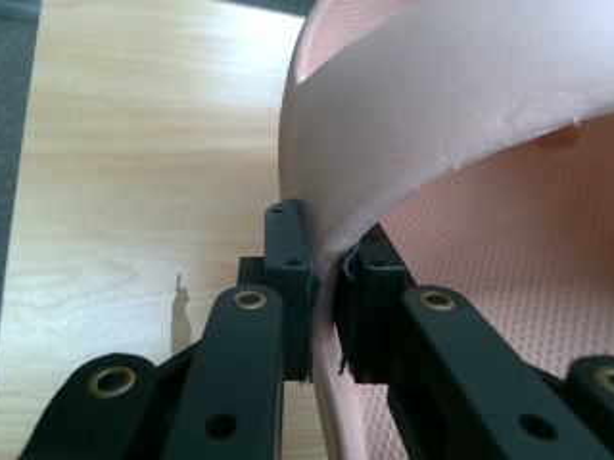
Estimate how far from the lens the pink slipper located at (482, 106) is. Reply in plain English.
The depth is 0.079 m.
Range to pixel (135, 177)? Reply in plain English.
It's 0.210 m away.
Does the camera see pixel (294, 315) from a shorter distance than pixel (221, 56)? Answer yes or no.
yes
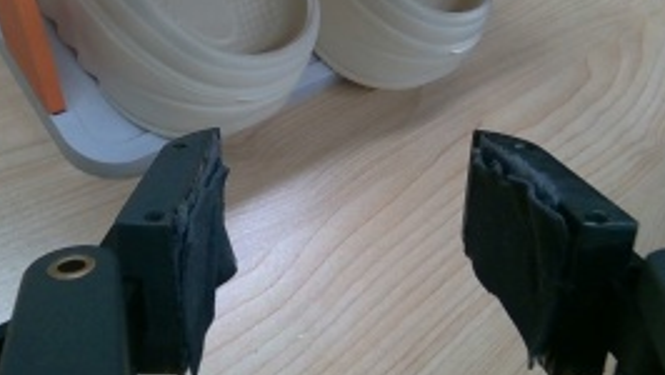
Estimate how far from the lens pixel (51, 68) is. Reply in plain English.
The depth is 0.191 m.
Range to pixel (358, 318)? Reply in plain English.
It's 0.229 m away.
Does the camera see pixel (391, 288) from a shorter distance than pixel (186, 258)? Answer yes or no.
no
